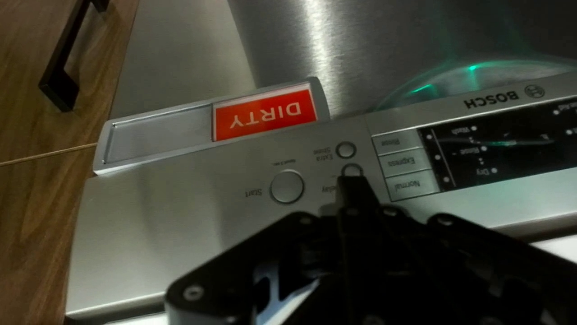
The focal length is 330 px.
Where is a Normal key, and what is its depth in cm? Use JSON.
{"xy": [410, 185], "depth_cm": 19.6}
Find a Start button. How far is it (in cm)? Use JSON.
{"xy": [287, 187], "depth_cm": 20.6}
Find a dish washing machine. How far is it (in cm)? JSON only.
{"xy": [360, 54], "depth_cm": 28.3}
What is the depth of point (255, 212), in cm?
20.1
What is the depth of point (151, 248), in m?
0.201
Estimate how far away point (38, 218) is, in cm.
25.6
